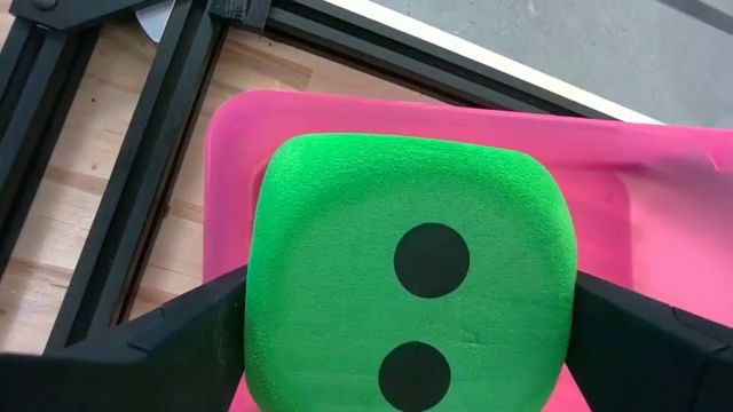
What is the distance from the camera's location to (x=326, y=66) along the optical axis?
0.203 metres

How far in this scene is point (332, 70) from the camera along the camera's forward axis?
20.4 cm

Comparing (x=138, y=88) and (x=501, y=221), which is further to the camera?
(x=138, y=88)

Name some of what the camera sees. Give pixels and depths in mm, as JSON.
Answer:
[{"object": "bright green die", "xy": [411, 302], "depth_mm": 85}]

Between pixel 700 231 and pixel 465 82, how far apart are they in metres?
0.153

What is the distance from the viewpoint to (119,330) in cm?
6.6

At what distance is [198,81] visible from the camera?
175 millimetres

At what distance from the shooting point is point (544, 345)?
8.7cm

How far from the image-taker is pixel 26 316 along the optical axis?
166 millimetres

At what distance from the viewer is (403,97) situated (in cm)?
21.0

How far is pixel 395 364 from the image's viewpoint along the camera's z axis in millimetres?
86

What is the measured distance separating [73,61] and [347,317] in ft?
0.606

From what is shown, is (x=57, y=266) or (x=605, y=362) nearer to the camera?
(x=605, y=362)

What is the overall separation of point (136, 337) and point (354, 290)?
0.138ft

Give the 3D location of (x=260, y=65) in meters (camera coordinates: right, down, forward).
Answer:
(-0.058, -0.076, 0.196)

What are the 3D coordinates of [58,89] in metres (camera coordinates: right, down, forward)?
(-0.143, -0.055, 0.169)

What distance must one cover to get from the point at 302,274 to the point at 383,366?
2.9 cm

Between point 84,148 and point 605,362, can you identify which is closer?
point 605,362
